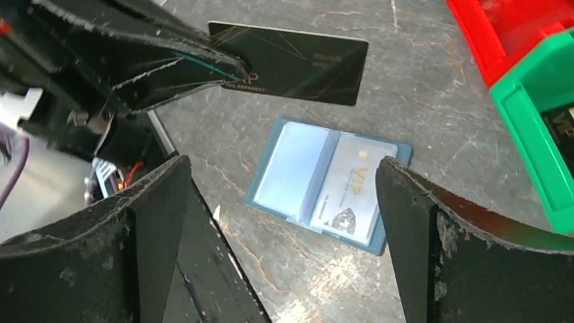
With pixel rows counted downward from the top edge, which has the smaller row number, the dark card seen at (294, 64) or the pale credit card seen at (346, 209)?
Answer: the dark card
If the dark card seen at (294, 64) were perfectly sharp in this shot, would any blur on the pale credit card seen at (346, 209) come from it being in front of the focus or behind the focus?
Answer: behind the focus
